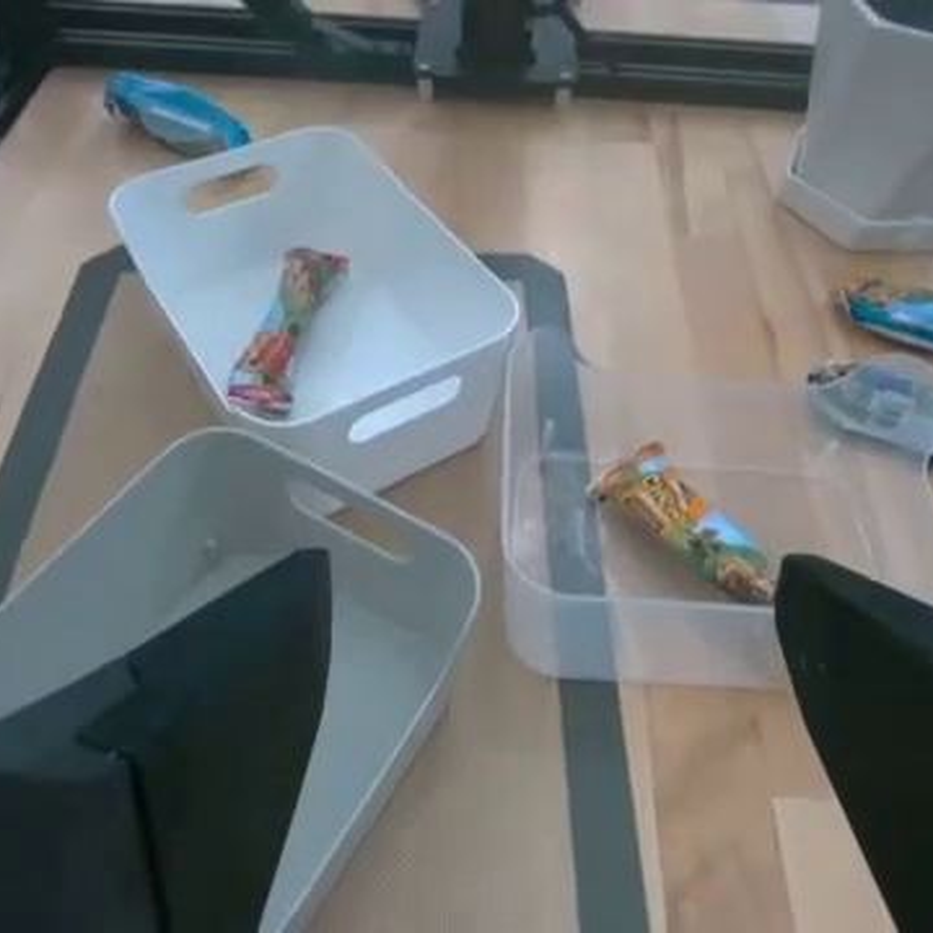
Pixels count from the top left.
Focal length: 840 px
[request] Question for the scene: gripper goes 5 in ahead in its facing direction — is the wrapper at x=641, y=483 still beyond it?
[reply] yes
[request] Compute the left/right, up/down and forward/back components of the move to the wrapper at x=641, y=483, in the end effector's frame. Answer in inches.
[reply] right by 2.7, then down by 3.8, then forward by 10.9
